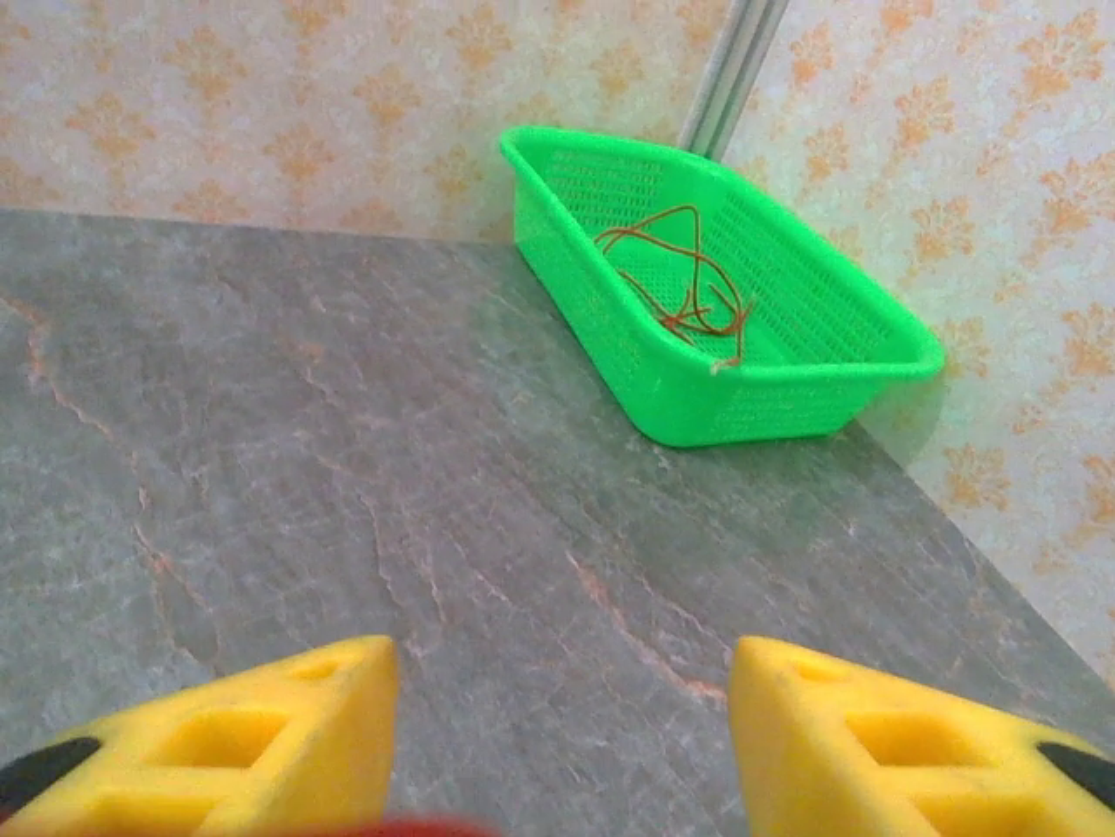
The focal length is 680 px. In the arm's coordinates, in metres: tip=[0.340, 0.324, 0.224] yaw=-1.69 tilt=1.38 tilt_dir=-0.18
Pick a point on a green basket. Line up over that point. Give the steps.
Green basket: pixel (784, 375)
Spot straight below the gripper: below the picture
Error right in the picture ~ 0.166 m
Error up in the picture ~ 0.280 m
Picture right, in the arm's axes = (cos(yaw), sin(yaw)) = (cos(-1.69), sin(-1.69)) = (-0.119, -0.993)
Picture up, in the arm's axes = (-sin(yaw), cos(yaw)) = (0.993, -0.119)
Move = error right * picture right + error up * picture up = 0.166 * (-0.119, -0.993) + 0.280 * (0.993, -0.119) = (0.258, -0.198) m
Target = tip + move = (0.340, 0.324) + (0.258, -0.198) = (0.598, 0.126) m
Length of the move = sqrt(0.258**2 + (-0.198)**2) = 0.325 m
Lined up before the move (within 0.02 m)? 0.325 >= 0.02, so no
